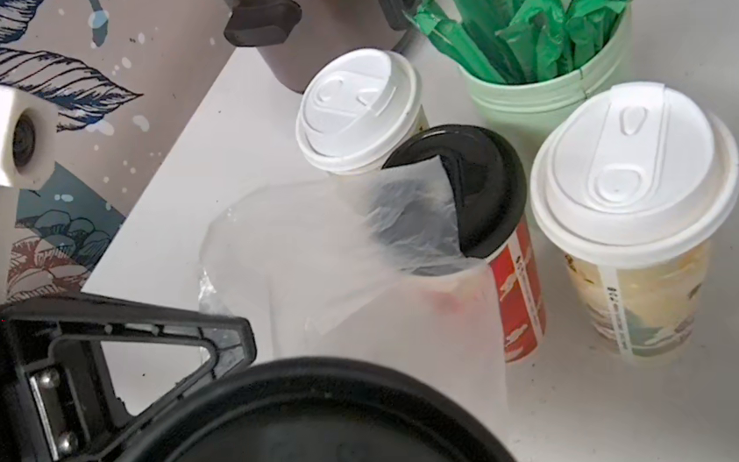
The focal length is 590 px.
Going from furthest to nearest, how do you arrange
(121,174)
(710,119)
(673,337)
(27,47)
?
(121,174), (27,47), (673,337), (710,119)

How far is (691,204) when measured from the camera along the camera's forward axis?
272mm

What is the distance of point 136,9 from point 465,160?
0.62 metres

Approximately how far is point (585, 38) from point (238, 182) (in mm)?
443

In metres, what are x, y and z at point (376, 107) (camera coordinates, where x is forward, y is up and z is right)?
(0.374, 0.070, 0.003)

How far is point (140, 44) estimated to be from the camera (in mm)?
792

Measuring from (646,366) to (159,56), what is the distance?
701mm

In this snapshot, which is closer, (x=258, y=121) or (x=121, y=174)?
(x=258, y=121)

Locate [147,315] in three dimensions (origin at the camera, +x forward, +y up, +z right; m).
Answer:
(0.198, -0.028, -0.078)

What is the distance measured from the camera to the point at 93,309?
7.75 inches

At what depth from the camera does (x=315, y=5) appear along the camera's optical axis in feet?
1.86

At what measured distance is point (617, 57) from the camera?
14.79 inches

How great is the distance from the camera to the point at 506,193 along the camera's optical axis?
0.32 metres

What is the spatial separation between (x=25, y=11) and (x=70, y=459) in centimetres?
65.3

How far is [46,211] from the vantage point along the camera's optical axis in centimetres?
73.0

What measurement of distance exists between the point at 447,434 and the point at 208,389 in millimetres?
41

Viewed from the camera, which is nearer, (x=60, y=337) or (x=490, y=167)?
(x=60, y=337)

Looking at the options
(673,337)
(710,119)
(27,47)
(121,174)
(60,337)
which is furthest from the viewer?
(121,174)

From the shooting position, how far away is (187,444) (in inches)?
3.52

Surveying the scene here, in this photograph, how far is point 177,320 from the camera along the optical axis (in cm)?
19.9

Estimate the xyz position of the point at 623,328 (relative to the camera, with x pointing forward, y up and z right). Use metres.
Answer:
(0.362, -0.055, 0.149)

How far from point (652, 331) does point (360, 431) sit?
1.043 feet

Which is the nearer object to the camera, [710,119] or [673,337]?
[710,119]
